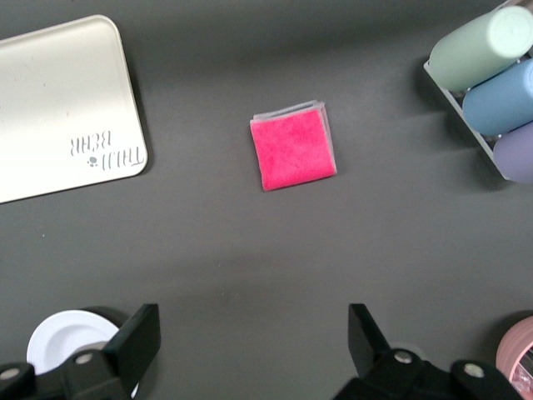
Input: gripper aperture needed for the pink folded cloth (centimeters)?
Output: 11.8 cm
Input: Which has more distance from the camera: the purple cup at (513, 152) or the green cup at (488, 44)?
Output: The purple cup
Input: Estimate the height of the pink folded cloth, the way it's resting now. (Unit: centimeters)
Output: 1.9 cm
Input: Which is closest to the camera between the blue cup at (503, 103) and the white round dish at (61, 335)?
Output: The blue cup
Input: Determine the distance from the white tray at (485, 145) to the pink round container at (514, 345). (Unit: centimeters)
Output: 29.8 cm
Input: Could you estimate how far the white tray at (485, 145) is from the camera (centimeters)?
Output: 47.8 cm
